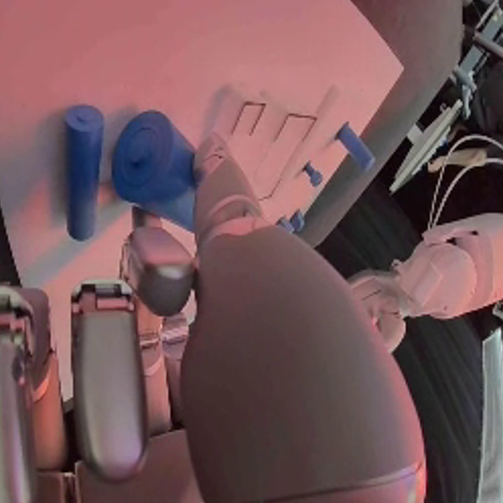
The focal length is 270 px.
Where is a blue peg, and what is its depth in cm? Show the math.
Position in the image: (82, 173)
Edge pixels: (84, 106), (84, 240)
Apparent size = 240 - 106 = 134 px
True size: about 4.9 cm
Depth = focal length * true size / apparent size = 270 * 4.9 / 134 = 9.9 cm
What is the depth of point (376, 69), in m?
0.211
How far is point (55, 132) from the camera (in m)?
0.087
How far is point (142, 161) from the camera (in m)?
0.108
